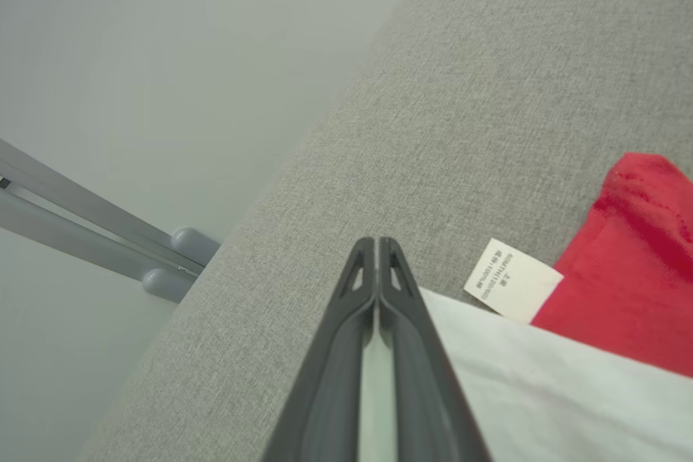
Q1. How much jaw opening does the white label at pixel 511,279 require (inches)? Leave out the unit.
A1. 1.2

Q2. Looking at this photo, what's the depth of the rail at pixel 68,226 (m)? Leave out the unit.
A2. 0.389

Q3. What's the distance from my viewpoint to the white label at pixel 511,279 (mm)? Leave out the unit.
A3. 138

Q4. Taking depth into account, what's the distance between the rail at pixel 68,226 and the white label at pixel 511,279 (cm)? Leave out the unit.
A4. 49.2

